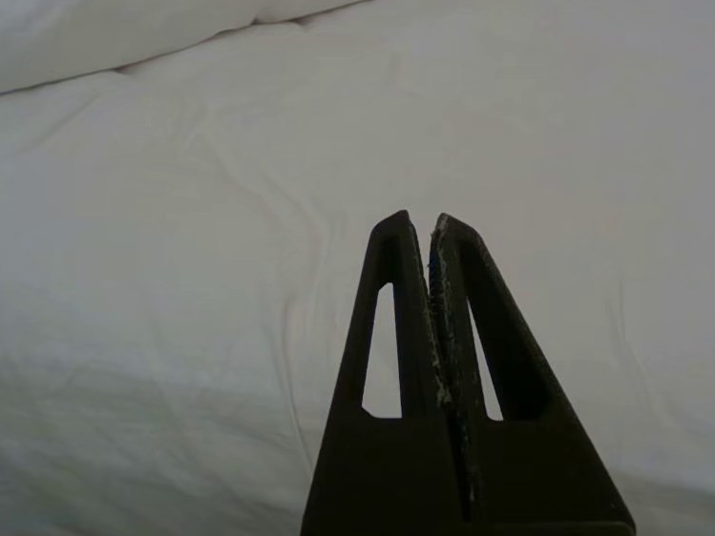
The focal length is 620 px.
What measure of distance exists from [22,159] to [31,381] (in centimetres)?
18.9

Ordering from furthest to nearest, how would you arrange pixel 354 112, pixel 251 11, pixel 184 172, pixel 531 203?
1. pixel 251 11
2. pixel 354 112
3. pixel 184 172
4. pixel 531 203

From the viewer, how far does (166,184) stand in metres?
0.449

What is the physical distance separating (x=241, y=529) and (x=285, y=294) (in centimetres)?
14.6

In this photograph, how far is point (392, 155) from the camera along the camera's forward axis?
466 millimetres

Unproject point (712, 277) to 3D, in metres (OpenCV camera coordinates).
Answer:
(0.213, 0.006, 0.363)

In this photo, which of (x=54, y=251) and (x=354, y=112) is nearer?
(x=54, y=251)

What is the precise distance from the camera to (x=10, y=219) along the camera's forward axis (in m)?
0.429

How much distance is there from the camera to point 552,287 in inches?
14.40

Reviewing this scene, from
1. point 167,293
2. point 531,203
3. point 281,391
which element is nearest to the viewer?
point 281,391

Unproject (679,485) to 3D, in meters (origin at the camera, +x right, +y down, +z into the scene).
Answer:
(0.158, 0.107, 0.298)

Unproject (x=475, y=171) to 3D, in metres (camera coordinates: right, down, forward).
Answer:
(0.086, -0.070, 0.449)

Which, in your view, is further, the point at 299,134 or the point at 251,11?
the point at 251,11

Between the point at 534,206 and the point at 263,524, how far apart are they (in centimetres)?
26.7

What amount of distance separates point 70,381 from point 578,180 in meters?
0.356

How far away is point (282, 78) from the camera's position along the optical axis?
55.7 cm

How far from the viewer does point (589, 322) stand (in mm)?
347

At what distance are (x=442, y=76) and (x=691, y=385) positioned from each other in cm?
34.6

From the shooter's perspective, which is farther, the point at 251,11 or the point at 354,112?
the point at 251,11

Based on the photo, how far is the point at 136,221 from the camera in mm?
422

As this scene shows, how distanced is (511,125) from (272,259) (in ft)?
0.755

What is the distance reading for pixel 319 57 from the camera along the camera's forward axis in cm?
58.5

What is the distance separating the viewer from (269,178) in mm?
449
